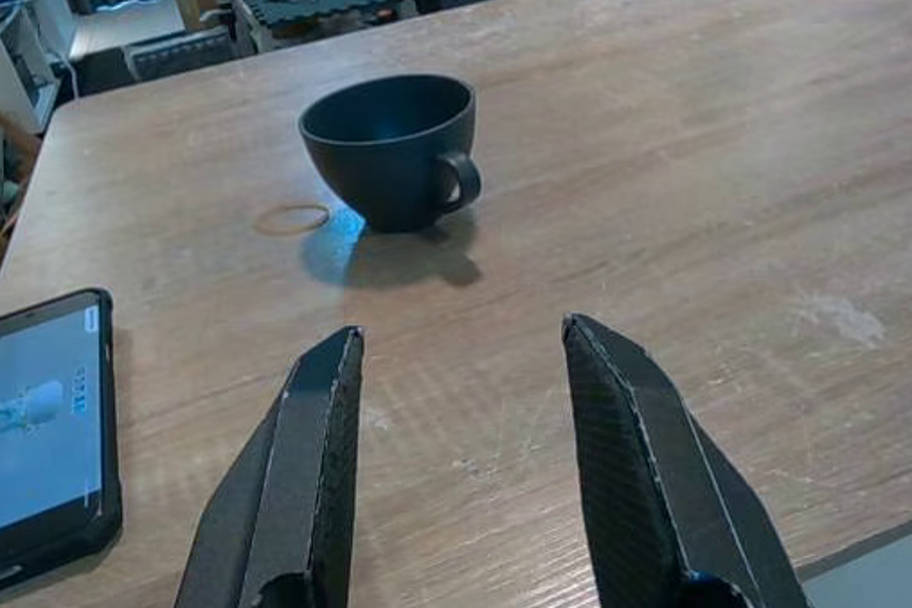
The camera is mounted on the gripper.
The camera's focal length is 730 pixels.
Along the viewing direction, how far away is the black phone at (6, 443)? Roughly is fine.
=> About 288mm from the camera.
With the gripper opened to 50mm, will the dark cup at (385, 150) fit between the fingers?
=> nope
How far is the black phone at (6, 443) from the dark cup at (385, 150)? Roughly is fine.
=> That's roughly 205mm.
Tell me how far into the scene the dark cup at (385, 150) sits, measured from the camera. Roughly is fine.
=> Estimated at 352mm.
